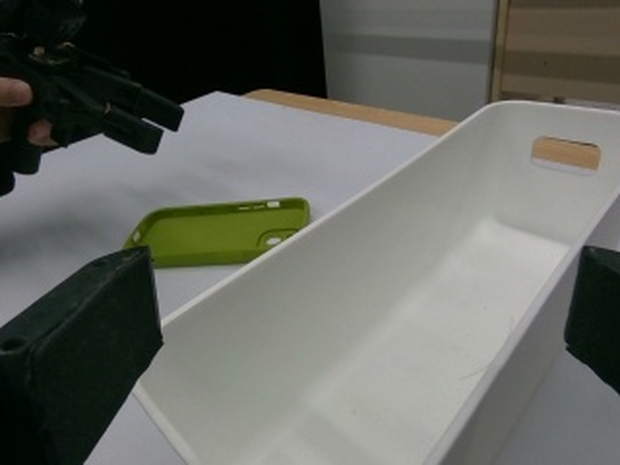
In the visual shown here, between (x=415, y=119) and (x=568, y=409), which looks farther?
(x=415, y=119)

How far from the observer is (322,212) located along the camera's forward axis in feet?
1.22

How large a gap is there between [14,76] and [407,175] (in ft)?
0.94

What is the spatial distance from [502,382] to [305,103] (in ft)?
2.03

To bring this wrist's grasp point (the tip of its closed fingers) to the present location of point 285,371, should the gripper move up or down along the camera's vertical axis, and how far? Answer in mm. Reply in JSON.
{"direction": "down", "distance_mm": 60}

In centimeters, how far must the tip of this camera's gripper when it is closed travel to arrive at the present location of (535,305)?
6.3

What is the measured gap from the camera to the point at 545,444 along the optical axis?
0.18 m

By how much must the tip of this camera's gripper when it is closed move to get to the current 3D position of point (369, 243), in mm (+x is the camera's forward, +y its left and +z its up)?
(107, -19, 1)

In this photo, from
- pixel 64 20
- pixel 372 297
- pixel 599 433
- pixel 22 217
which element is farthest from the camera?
pixel 22 217

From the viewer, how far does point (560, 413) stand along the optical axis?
0.19 metres

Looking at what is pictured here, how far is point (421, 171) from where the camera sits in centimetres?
23.3

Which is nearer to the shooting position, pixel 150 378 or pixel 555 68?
pixel 150 378

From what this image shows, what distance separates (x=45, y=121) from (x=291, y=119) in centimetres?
32.2

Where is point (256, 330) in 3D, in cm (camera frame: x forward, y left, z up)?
(18.0, 2.2, -4.2)

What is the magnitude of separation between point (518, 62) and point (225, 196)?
131.3 centimetres

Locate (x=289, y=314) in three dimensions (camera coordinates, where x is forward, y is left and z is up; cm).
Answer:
(19.2, 0.9, -3.7)

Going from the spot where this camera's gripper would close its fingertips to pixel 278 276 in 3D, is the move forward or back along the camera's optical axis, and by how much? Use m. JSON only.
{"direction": "forward", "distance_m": 0.066}

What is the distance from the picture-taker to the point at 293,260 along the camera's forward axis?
0.18 metres

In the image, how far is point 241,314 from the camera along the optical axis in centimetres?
17.1

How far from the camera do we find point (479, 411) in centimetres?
11.1

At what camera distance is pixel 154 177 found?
49.2 cm

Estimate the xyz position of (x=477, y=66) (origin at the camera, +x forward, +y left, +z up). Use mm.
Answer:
(1390, -564, 556)

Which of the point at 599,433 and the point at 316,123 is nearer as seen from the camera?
the point at 599,433

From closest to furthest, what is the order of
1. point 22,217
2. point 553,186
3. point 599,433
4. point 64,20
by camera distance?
point 599,433
point 553,186
point 64,20
point 22,217

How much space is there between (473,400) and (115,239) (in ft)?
1.17

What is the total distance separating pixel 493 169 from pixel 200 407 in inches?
9.56

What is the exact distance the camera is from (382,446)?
0.19 metres
